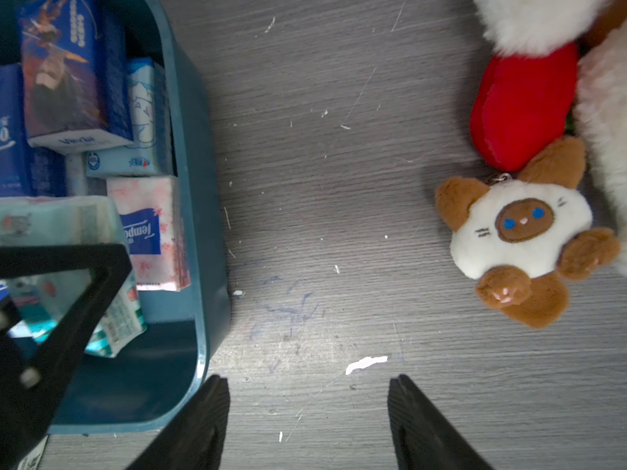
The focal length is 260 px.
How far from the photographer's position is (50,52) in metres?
0.15

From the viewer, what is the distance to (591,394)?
185 millimetres

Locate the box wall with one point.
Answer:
(194,203)

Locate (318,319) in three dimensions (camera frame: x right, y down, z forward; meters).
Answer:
(0.004, 0.061, 0.205)

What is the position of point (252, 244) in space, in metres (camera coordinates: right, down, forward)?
(-0.048, 0.007, 0.207)

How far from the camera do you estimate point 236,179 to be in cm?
20.5

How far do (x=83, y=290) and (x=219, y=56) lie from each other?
0.17 m

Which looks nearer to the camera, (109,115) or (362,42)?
(109,115)

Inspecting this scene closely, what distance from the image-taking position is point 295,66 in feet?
0.64

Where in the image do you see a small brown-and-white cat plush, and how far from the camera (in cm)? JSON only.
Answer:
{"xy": [521, 232], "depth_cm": 15.3}

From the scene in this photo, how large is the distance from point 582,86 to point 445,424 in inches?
7.29

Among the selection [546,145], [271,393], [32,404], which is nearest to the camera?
[32,404]

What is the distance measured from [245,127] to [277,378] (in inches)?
7.33

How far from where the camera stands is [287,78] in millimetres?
196

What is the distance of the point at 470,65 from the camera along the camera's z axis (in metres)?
0.18

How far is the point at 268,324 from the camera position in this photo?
0.691ft

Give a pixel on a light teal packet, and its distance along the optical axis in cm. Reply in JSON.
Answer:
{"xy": [52, 219], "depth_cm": 12.6}

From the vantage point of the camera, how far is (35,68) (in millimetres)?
149

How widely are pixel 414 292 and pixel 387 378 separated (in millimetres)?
66

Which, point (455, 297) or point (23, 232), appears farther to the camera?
point (455, 297)
